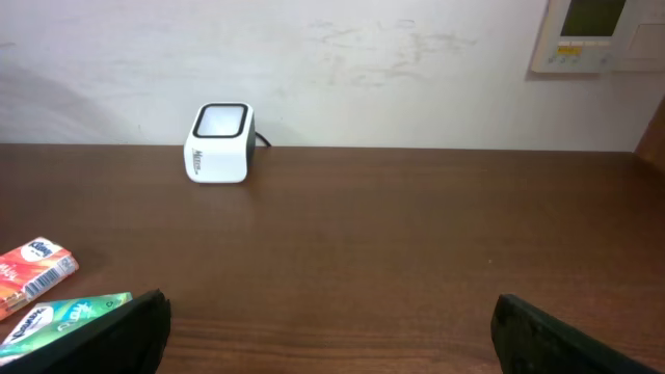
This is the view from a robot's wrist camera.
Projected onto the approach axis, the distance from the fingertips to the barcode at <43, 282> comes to 6.7in.
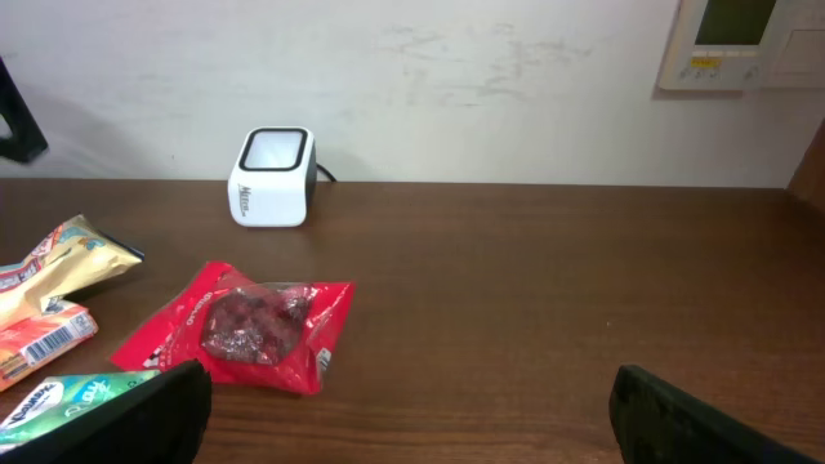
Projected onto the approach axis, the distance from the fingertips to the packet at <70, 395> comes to 4.6in.
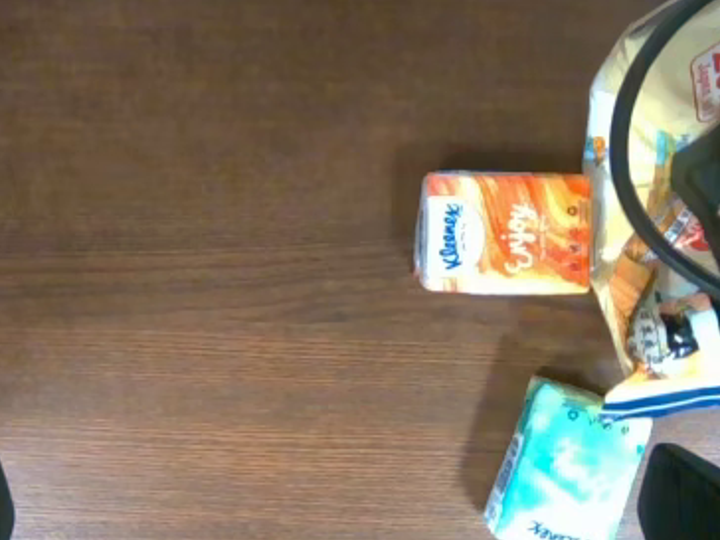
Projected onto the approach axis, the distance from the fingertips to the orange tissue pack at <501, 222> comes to 7.7in.
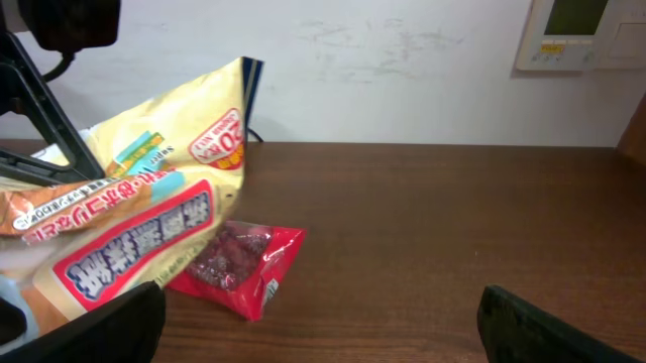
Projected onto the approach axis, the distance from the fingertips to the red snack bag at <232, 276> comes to 5.9in.
